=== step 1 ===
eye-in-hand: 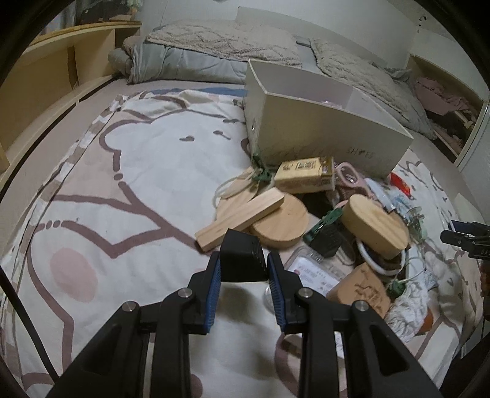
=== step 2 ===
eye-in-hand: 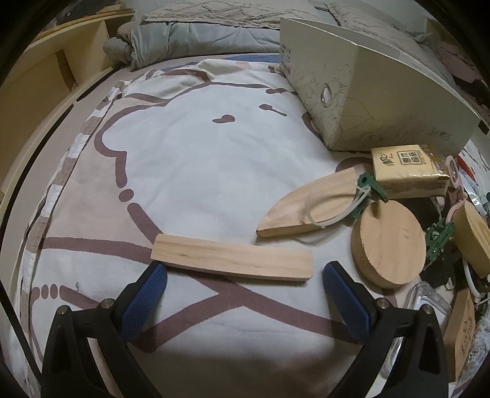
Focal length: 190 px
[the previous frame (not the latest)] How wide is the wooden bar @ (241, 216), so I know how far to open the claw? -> About 2.1 cm.
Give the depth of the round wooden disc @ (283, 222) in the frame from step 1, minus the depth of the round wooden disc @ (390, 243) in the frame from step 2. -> 9.4 cm.
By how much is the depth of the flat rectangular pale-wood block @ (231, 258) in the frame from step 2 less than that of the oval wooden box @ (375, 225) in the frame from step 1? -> 5.8 cm.
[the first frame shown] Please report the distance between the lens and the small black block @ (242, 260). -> About 11.1 cm.
